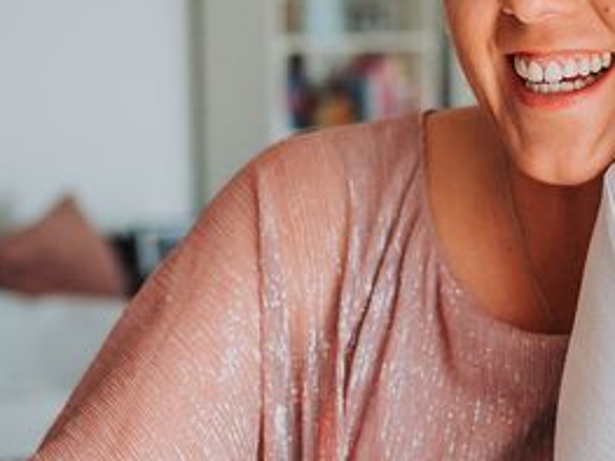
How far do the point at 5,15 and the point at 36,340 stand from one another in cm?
167

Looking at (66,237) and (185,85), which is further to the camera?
(185,85)

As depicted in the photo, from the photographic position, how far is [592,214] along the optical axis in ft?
4.23

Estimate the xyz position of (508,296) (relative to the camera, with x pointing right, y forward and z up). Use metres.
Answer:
(0.17, 1.27, -0.06)

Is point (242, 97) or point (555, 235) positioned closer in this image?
point (555, 235)

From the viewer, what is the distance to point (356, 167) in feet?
4.29

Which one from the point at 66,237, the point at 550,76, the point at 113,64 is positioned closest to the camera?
the point at 550,76

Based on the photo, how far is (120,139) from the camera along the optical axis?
5.63 meters

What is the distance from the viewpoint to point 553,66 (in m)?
1.15

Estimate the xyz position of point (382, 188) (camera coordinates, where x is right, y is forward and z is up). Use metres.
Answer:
(0.07, 1.30, 0.04)

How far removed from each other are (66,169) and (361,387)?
14.2 feet

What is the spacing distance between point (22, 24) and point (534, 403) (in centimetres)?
431

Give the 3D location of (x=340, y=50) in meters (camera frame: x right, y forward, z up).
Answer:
(0.14, 6.18, 0.76)

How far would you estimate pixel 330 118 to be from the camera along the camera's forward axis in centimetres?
612

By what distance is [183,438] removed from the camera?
45.3 inches

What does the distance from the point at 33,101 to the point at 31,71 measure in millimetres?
111

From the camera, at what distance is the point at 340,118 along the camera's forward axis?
6167 mm

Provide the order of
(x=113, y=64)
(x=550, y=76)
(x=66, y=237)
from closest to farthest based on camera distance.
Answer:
(x=550, y=76) < (x=66, y=237) < (x=113, y=64)

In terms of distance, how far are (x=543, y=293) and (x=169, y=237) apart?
3.88 meters

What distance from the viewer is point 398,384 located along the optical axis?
1.25m

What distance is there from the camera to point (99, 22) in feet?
18.1

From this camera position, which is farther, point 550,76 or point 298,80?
point 298,80

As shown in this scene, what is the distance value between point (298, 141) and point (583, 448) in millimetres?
405
